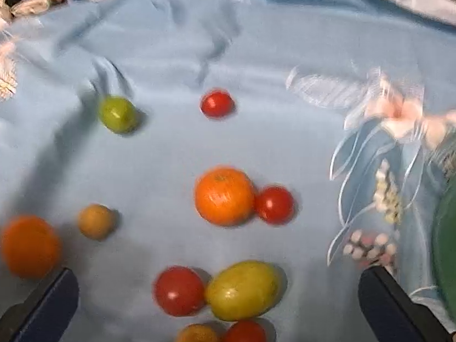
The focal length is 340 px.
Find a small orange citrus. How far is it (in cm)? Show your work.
Location: (225, 192)
Opposite edges: (194, 196), (254, 196)
Size in pixels = 254 - 194 = 60 px
Physical size ≈ 4.0 cm
Distance from the camera = focal length · physical size / size in pixels = 340 · 4.0 / 60 = 22.7 cm
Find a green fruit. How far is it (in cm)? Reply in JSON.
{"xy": [243, 290], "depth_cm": 17.7}
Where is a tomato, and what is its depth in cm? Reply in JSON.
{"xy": [180, 293], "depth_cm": 18.4}
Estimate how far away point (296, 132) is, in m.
0.30
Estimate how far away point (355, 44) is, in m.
0.41
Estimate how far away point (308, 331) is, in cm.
18.3
